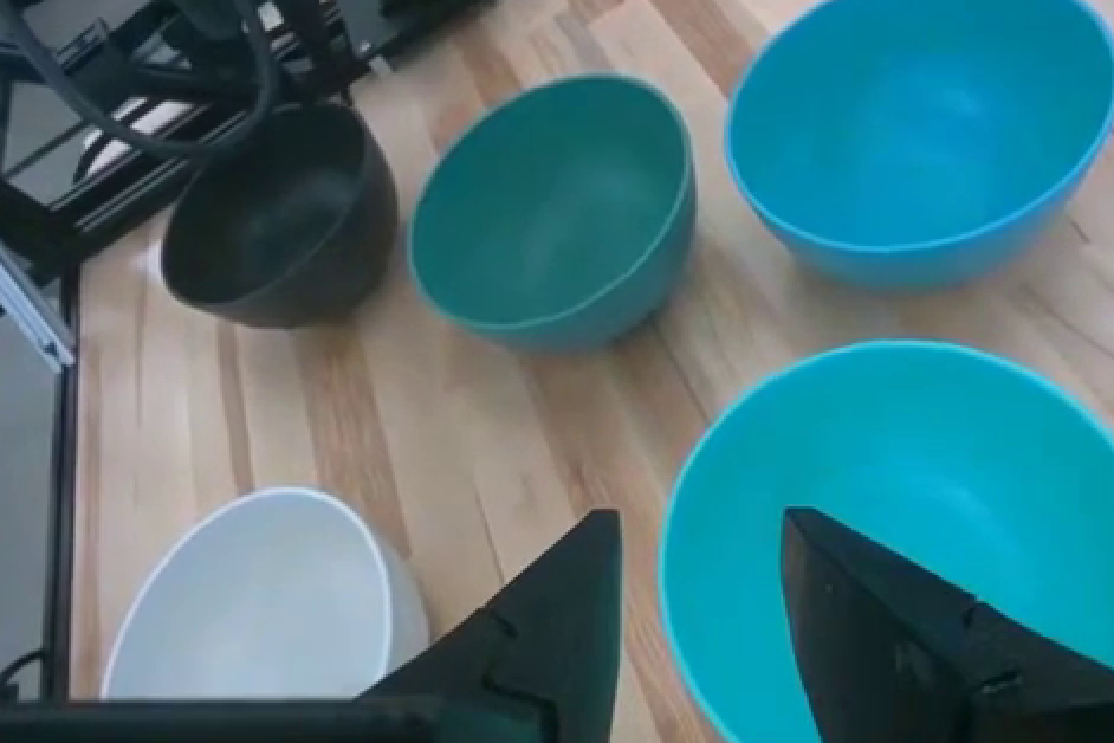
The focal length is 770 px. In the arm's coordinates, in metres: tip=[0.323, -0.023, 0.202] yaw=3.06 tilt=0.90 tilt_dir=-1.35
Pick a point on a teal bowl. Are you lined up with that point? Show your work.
Teal bowl: at (559, 202)
Where the gripper would land, going straight down: (853, 704)
Gap right in the picture ≈ -0.125 m
Gap up in the picture ≈ 0.267 m
Picture right, in the arm's axes = (cos(yaw), sin(yaw)) = (cos(3.06), sin(3.06)) = (-0.997, 0.082)
Picture up, in the arm's axes = (-sin(yaw), cos(yaw)) = (-0.082, -0.997)
Move = gap right × picture right + gap up × picture up = -0.125 × (-0.997, 0.082) + 0.267 × (-0.082, -0.997) = (0.103, -0.276) m
New position = tip + move = (0.323, -0.023) + (0.103, -0.276) = (0.426, -0.299) m
Distance to move = √(0.103² + (-0.276)²) = 0.295 m
Lined up (within 0.02 m)? 0.295 ≥ 0.02, so no
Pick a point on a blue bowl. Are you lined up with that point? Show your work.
Blue bowl: at (925, 102)
Where the gripper would land, going straight down: (853, 704)
Gap right in the picture ≈ 0.071 m
Gap up in the picture ≈ 0.265 m
Picture right, in the arm's axes = (cos(yaw), sin(yaw)) = (cos(3.06), sin(3.06)) = (-0.997, 0.082)
Picture up, in the arm's axes = (-sin(yaw), cos(yaw)) = (-0.082, -0.997)
Move = gap right × picture right + gap up × picture up = 0.071 × (-0.997, 0.082) + 0.265 × (-0.082, -0.997) = (-0.093, -0.258) m
New position = tip + move = (0.323, -0.023) + (-0.093, -0.258) = (0.230, -0.281) m
Distance to move = √((-0.093)² + (-0.258)²) = 0.274 m
Lined up (within 0.02 m)? 0.274 ≥ 0.02, so no
